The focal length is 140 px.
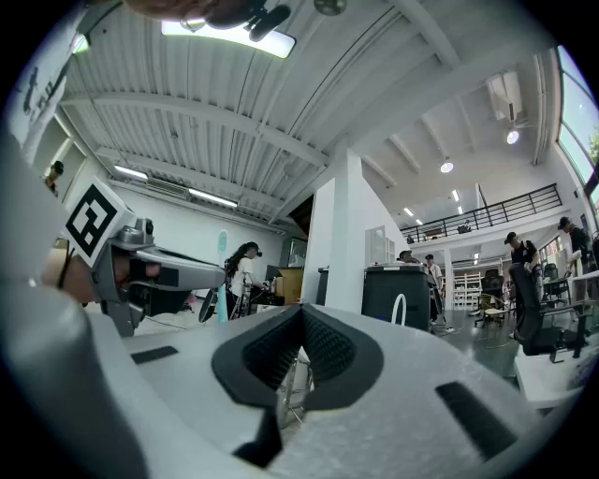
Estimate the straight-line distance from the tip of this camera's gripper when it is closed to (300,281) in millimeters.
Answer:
2144

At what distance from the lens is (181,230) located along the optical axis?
341.1 centimetres

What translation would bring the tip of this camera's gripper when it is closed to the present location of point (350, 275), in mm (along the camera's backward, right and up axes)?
(-988, 413, -270)

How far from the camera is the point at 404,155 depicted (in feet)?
14.031

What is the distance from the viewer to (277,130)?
1618 mm

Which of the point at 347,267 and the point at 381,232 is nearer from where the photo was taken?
the point at 347,267

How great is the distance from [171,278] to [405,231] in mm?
7465

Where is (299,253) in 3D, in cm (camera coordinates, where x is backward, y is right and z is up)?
(-298.1, -3.5, -36.4)

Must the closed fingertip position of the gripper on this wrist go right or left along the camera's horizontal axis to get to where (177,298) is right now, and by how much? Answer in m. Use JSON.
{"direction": "left", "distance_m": 0.133}

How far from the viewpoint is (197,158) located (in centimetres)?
221.3

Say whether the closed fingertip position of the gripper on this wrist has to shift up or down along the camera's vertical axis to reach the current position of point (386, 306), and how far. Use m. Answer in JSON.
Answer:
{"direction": "down", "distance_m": 0.523}

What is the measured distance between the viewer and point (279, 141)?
1.645m

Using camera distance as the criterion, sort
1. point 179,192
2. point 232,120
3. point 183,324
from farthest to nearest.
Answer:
point 179,192 > point 183,324 > point 232,120

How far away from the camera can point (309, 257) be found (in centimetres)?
207.1

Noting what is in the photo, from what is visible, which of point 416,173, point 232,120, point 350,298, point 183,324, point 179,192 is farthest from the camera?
point 416,173

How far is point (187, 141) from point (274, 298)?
2.991 meters

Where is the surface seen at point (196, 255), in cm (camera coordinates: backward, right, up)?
(-350.0, -300.4, -57.3)

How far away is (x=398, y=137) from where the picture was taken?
3.816 m

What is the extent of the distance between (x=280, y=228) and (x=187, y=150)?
317.4cm

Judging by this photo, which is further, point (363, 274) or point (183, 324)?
point (183, 324)

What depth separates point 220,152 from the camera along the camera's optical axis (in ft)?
6.758

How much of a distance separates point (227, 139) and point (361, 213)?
222.4 centimetres

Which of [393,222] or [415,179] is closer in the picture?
[393,222]

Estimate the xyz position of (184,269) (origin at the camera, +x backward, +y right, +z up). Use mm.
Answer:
(-114, -114, -33)

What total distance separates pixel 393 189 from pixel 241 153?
667.9 cm

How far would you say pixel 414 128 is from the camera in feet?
10.778

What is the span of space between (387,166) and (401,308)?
6.069 meters
